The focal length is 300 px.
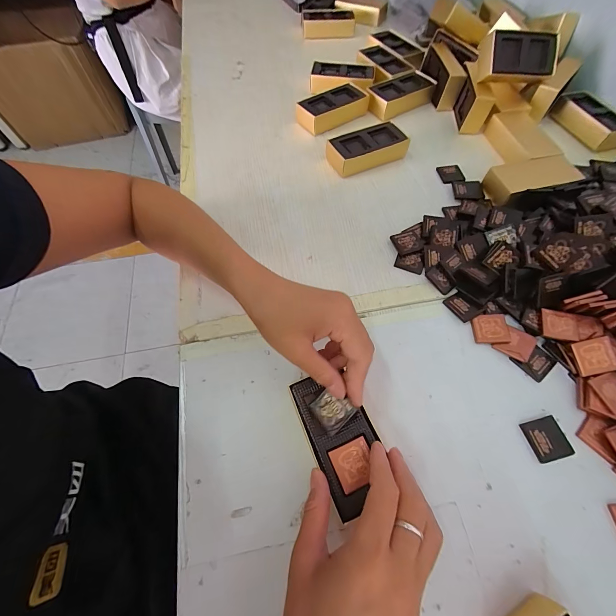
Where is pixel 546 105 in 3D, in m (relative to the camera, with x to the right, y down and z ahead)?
(0.388, -0.330, 0.483)

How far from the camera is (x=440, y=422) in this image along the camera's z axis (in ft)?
0.93

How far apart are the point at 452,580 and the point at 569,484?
0.432ft

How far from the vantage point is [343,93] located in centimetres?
51.5

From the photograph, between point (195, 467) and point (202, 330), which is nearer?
point (195, 467)

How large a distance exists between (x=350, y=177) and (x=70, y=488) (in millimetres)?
481

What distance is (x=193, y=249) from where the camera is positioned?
0.29 metres

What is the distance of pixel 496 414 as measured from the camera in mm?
287

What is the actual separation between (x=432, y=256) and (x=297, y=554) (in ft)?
1.06

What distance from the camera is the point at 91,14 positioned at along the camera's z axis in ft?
3.04

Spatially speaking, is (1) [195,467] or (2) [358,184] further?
(2) [358,184]

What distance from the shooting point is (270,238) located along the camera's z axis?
1.295 ft

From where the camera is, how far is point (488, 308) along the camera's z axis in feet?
1.10

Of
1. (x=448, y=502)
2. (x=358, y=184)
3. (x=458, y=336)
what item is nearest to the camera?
(x=448, y=502)

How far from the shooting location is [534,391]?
0.971 feet

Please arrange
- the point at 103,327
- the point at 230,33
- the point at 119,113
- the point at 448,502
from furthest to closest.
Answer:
1. the point at 119,113
2. the point at 103,327
3. the point at 230,33
4. the point at 448,502

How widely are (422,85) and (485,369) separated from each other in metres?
0.51

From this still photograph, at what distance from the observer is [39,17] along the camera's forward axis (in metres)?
1.66

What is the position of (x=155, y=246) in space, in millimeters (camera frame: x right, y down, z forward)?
(-165, -66, 322)

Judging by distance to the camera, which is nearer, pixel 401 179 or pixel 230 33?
pixel 401 179

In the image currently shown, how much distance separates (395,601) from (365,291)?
0.870 feet

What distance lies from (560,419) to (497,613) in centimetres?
16.9

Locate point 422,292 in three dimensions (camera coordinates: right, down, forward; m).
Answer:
(0.136, -0.019, 0.350)
